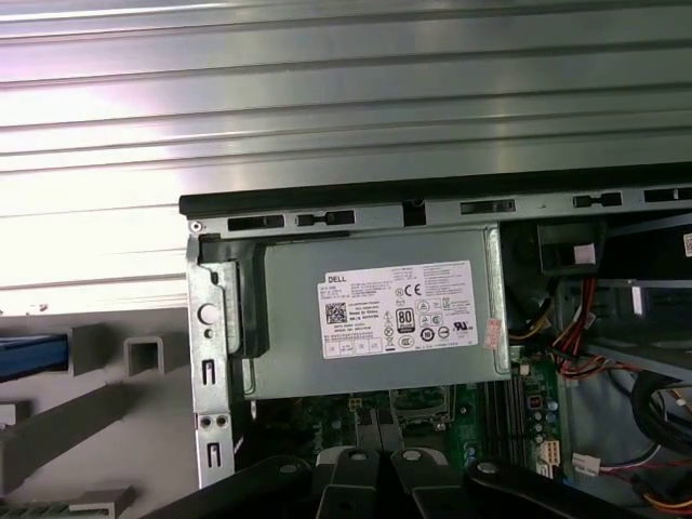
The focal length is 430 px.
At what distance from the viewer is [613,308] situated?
1.181ft

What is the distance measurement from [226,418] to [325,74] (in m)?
0.305

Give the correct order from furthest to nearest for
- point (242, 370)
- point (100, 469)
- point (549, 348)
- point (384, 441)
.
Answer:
point (100, 469) > point (549, 348) > point (242, 370) > point (384, 441)

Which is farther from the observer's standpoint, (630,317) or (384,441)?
(630,317)

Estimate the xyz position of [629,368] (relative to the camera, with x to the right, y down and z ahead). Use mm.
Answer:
(226, 82, 337)

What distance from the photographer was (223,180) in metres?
0.374

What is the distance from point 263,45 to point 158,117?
0.113 meters

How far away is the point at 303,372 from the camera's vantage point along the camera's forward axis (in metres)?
0.211

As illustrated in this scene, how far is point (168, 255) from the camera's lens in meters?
0.371

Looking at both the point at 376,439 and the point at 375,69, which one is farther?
the point at 375,69

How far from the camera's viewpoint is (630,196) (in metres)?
0.207

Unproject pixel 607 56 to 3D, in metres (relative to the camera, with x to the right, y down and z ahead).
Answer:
(0.238, -0.190, 0.385)

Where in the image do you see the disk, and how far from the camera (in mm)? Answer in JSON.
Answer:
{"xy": [31, 355], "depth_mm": 288}

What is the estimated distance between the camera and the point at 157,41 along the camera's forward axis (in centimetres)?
37.8

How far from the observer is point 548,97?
1.253ft

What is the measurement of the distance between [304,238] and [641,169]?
168 millimetres

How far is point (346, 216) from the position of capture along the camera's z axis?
0.670 feet

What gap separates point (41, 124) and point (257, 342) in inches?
12.89
